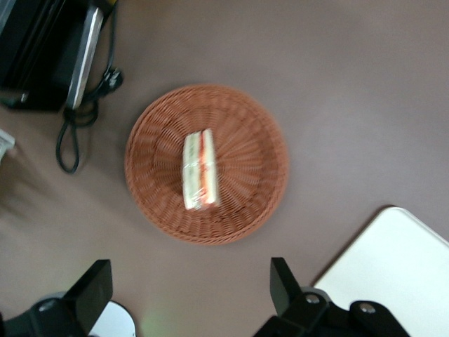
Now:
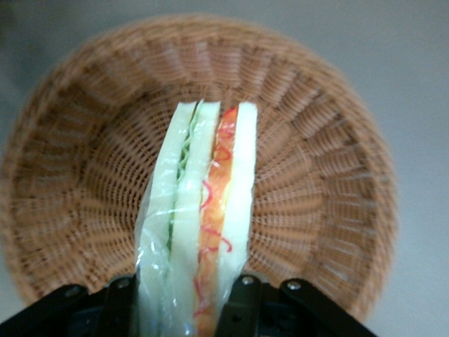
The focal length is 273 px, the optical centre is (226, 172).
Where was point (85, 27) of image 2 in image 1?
[134, 95]
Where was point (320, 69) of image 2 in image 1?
[236, 90]
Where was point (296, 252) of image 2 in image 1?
[254, 170]
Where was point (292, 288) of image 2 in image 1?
on the gripper
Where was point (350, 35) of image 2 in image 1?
[251, 66]
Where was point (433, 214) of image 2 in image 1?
[314, 136]
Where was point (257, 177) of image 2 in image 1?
[228, 140]
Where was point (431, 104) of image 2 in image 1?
[297, 86]
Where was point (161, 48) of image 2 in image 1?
[172, 99]
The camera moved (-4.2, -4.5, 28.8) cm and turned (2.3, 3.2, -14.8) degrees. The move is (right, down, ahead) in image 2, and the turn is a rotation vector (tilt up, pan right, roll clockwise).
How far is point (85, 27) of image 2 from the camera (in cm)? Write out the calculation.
In image 1: (134, 95)
Lens distortion: small
With the camera's turn undone = (134, 95) rotated by (-2.3, -3.2, 14.8) degrees = (140, 82)
Shift in x = 140 − 85 = 55 px
Pixels from centre = 140 − 226 = -86 px
Depth = (focal length × move right − pixels from centre × move ahead) / shift = (273 × (-4.2) − (-86) × 28.8) / 55 = (-1146.6 − (-2476.8)) / 55 = 1330.2 / 55 = 24.2 cm
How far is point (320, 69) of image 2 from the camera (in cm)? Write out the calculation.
In image 1: (236, 90)
Lens distortion: small
With the camera's turn undone = (236, 90) rotated by (-2.3, -3.2, 14.8) degrees = (240, 105)
Shift in x = 240 − 320 = -80 px
Pixels from centre = 240 − 226 = 14 px
Depth = (focal length × move right − pixels from centre × move ahead) / shift = (273 × (-4.2) − 14 × 28.8) / (-80) = (-1146.6 − 403.2) / (-80) = -1549.8 / (-80) = 19.4 cm
